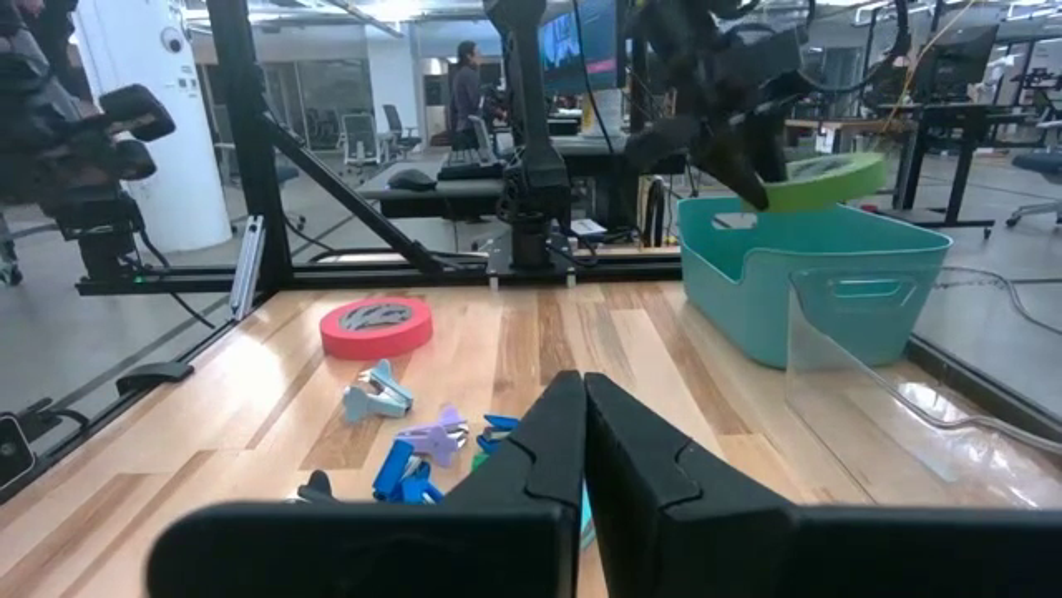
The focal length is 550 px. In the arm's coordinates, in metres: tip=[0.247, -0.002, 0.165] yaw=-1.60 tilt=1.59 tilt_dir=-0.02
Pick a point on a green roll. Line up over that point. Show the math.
Green roll: at (842, 176)
Going straight down, the gripper lands: below the image
Gap right in the image ≈ 0.246 m
Gap up in the image ≈ 0.356 m
Image right, in the arm's axes = (cos(yaw), sin(yaw)) = (cos(-1.60), sin(-1.60)) = (-0.029, -1.000)
Image up, in the arm's axes = (-sin(yaw), cos(yaw)) = (1.000, -0.029)
Move = gap right × image right + gap up × image up = 0.246 × (-0.029, -1.000) + 0.356 × (1.000, -0.029) = (0.349, -0.256) m
Goal = tip + move = (0.247, -0.002) + (0.349, -0.256) = (0.596, -0.258) m
Distance to move = √(0.349² + (-0.256)²) = 0.433 m
Already lined up (within 0.02 m)? 0.433 ≥ 0.02, so no
